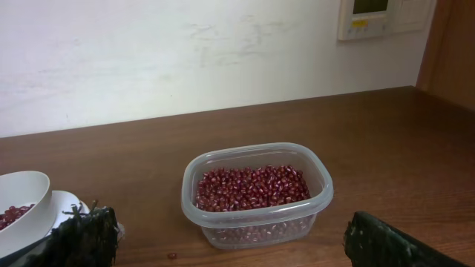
Ignoring left-right and up-down, how far ahead of the fingers along the approach axis is the bowl @ [264, 226] in mm?
114 mm along the approach axis.
Do the fingers need to come up or go down in the wrist cam's view to aim at the bowl @ [264, 226]?
Down, toward the bowl @ [264, 226].
Estimate how far the bowl @ [264, 226] sits to the left or right of the gripper tips. In mm, please.
I'd say 29 mm to the right.
